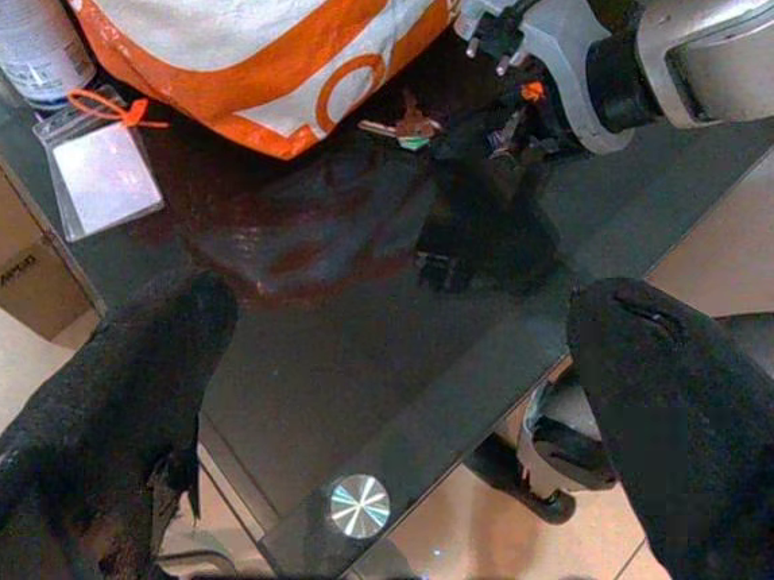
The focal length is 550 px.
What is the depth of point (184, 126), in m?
0.38
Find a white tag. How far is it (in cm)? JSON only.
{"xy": [107, 176], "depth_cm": 35.3}
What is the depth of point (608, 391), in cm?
8.5
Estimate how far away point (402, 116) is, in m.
0.38
